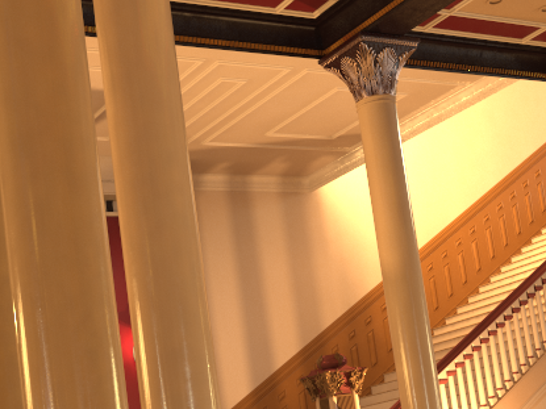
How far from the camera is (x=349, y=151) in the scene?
15.1m

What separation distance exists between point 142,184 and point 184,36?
494 cm

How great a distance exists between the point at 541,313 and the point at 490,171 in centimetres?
584

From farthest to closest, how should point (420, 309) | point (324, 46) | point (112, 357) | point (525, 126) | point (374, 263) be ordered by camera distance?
point (525, 126) → point (374, 263) → point (324, 46) → point (420, 309) → point (112, 357)

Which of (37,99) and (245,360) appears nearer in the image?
(37,99)

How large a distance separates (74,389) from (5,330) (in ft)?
2.93

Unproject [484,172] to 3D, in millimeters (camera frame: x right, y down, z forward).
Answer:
(3321, -481, 17939)

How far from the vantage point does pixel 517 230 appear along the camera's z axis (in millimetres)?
17941

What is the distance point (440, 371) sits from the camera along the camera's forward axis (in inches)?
450

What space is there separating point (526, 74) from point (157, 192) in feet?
25.2

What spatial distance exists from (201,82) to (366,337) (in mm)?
5399

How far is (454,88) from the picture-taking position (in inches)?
521

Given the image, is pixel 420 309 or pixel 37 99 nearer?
pixel 37 99

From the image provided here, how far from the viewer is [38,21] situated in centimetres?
407

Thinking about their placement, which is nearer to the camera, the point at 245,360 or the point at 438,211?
the point at 245,360

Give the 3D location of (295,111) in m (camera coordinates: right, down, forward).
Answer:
(0.26, -1.05, 13.23)

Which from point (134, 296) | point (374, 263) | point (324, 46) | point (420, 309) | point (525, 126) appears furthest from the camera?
point (525, 126)

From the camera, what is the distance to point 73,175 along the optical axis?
3953 mm

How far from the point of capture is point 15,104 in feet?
13.1

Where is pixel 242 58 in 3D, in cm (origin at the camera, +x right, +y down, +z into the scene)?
(-30, -141, 1147)

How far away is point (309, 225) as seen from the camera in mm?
15902

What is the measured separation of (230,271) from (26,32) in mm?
11078

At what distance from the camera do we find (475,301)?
16501 mm
